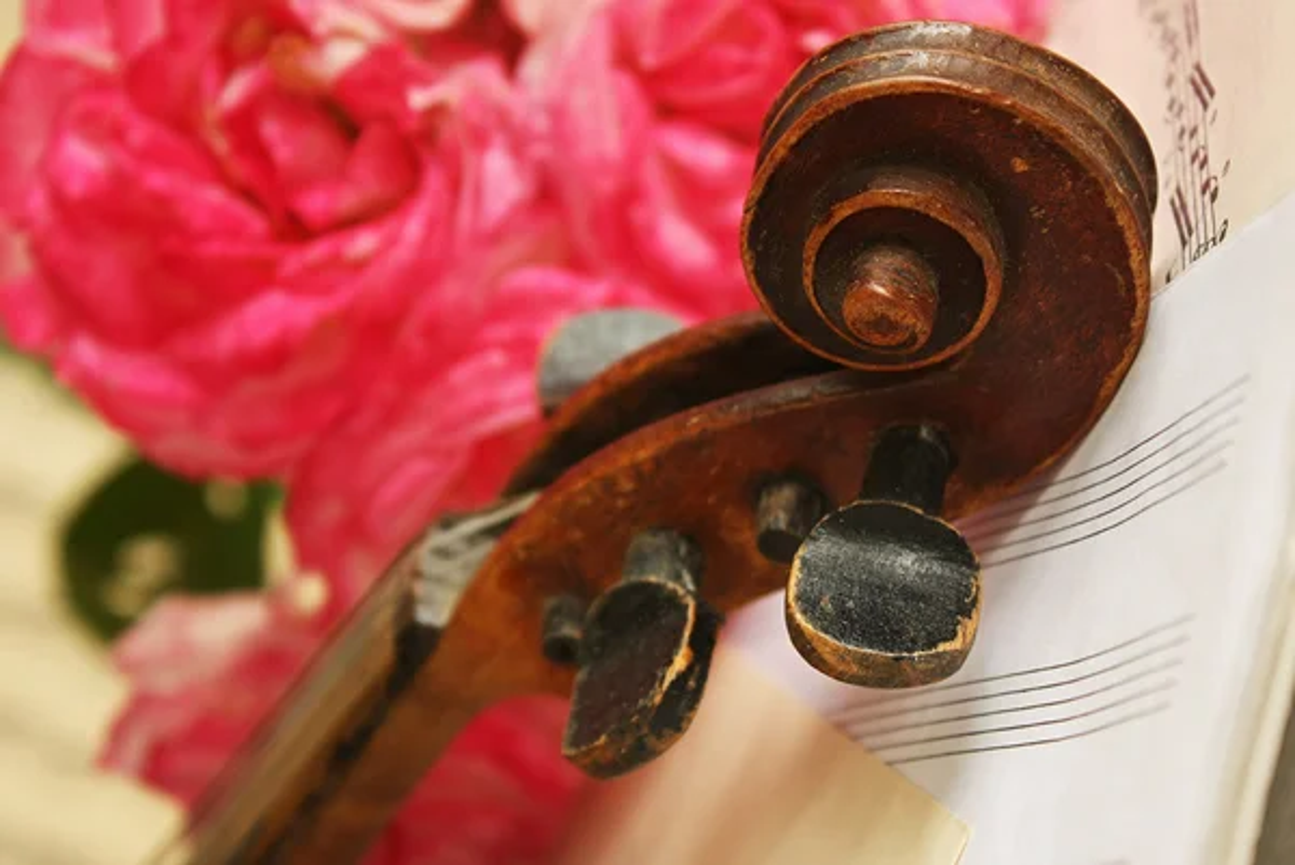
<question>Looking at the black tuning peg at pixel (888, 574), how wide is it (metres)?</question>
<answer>Approximately 0.019 m</answer>
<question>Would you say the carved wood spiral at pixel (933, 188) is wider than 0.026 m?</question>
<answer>Yes</answer>
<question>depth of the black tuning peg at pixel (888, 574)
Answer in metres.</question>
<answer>Approximately 0.218 m</answer>
